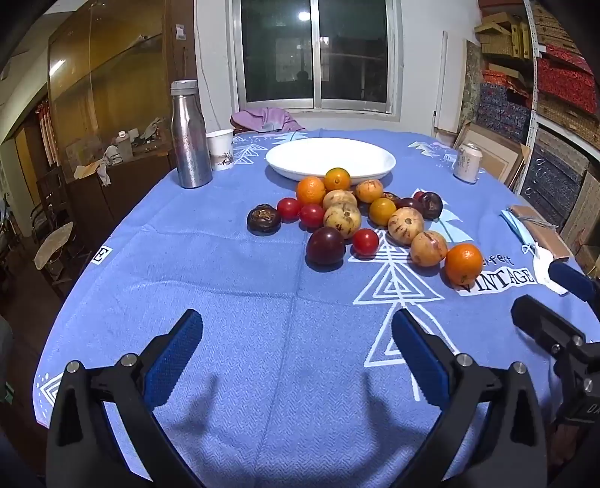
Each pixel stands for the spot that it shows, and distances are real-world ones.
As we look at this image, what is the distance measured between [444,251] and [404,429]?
0.173 metres

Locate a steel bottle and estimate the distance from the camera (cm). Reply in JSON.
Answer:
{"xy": [189, 137], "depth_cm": 35.6}

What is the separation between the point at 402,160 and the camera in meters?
0.503

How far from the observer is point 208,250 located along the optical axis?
263mm

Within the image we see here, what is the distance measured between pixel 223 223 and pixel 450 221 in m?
0.341

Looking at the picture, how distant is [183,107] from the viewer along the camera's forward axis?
0.324m

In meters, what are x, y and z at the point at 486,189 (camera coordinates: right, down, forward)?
(0.445, -0.134, 0.391)

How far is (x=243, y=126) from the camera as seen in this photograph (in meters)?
1.165

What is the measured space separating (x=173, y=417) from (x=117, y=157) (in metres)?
1.456

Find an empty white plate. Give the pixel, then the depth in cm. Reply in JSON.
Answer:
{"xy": [330, 158], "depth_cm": 48.5}

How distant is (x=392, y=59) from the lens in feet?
3.690

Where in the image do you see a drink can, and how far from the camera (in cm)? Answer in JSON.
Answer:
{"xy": [467, 162], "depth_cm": 39.7}

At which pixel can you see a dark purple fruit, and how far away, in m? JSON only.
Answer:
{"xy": [325, 246], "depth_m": 0.223}

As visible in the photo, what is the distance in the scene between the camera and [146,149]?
104.8 centimetres

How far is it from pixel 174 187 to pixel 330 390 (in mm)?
449

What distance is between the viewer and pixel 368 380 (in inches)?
5.59

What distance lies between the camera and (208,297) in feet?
0.677

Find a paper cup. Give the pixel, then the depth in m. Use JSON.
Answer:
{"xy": [220, 149], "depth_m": 0.447}

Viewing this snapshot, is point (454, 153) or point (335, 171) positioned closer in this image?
point (335, 171)

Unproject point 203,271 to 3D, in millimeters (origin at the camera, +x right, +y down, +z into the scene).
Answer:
(-100, 26, 234)

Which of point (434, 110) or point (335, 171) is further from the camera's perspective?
point (434, 110)

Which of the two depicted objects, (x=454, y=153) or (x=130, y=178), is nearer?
(x=454, y=153)
